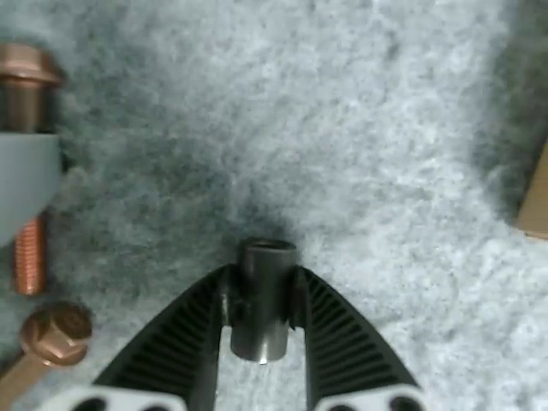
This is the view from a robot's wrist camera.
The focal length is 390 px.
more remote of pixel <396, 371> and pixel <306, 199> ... pixel <306, 199>
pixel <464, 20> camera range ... 12 centimeters
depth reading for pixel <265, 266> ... 11 centimeters
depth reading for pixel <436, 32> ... 12 centimeters
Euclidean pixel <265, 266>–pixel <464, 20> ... 10 centimeters
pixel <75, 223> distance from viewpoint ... 12 centimeters
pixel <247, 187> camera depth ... 12 centimeters
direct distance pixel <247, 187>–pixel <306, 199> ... 2 centimeters
